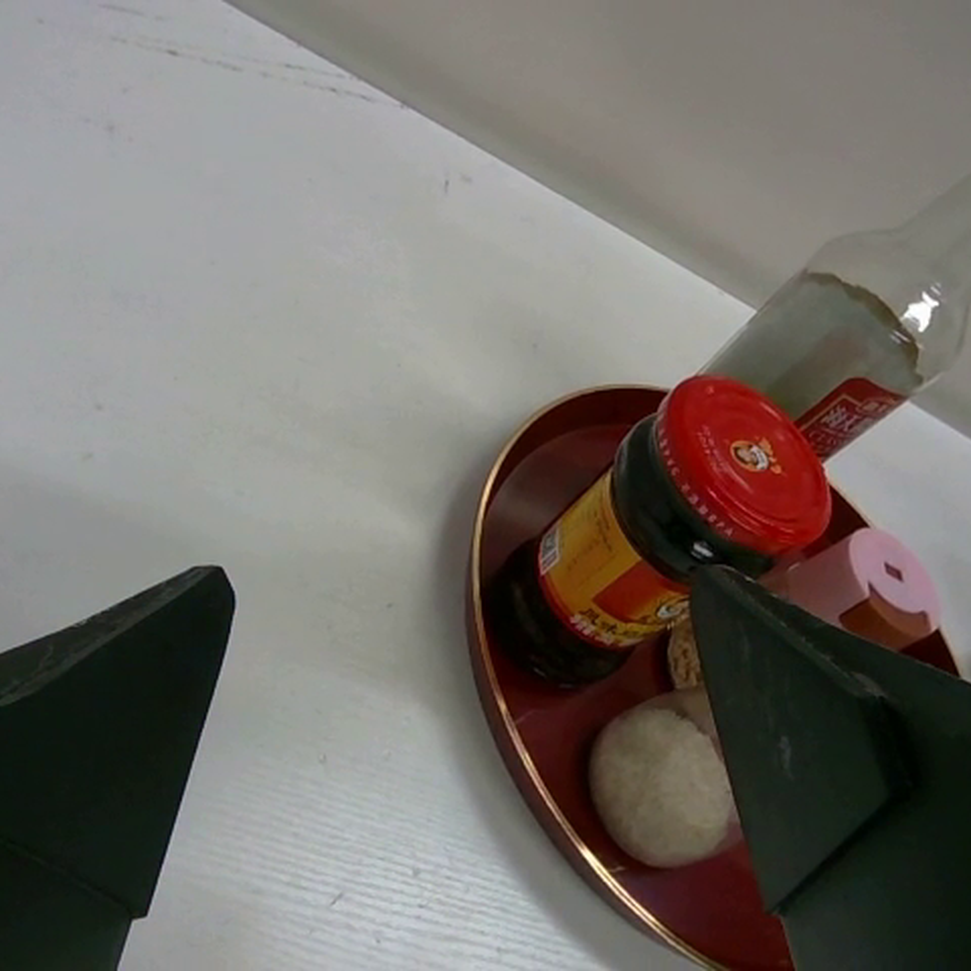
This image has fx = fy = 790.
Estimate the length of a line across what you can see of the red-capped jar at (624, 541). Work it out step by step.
Actual span: about 14.0 cm
Opposite edges: (496, 626), (795, 430)
Span in pixels = sqrt((795 - 496)^2 + (626 - 430)^2) = 358 px
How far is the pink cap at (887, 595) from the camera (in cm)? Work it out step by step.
Actual span: about 5.0 cm
Opposite edges: (817, 555), (936, 623)
Span in pixels = sqrt((936 - 817)^2 + (623 - 555)^2) = 137 px
Depth = focal length * actual span / span in pixels = 790 * 5.0 / 137 = 28.8 cm
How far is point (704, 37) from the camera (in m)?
0.51
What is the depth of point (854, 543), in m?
0.30
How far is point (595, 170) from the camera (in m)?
0.59
